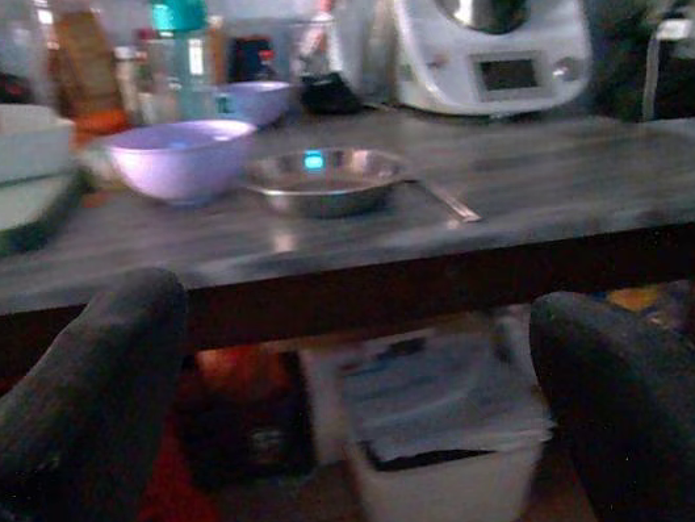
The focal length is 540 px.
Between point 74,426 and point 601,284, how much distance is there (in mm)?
489

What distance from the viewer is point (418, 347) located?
102.6cm

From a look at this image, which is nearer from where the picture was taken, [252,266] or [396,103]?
[252,266]

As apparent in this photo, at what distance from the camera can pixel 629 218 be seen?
45.2 cm

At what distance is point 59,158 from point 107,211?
9.6 cm

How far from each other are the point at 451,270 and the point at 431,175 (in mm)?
175

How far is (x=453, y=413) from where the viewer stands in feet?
2.978

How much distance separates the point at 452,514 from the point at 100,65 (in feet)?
3.173

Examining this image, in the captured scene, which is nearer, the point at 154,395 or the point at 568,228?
the point at 154,395

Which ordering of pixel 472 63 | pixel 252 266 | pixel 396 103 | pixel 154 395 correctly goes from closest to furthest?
pixel 154 395 < pixel 252 266 < pixel 472 63 < pixel 396 103

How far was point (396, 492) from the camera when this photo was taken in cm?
89.9

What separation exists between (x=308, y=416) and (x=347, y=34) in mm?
726

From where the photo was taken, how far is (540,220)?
1.472ft

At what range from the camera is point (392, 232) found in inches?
17.41

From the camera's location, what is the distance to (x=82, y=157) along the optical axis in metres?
0.568

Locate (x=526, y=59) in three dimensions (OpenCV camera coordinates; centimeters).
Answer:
(26.8, -30.2, 81.7)

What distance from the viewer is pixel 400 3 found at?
822mm

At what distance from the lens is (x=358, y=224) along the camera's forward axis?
1.513 feet

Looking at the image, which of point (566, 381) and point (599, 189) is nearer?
point (566, 381)

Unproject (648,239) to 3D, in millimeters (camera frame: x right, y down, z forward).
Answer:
(254, -18, 462)

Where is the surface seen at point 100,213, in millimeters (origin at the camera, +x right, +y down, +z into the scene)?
(-244, -47, 518)

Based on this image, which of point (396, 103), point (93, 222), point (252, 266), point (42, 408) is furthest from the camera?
point (396, 103)

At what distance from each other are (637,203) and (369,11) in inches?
26.18
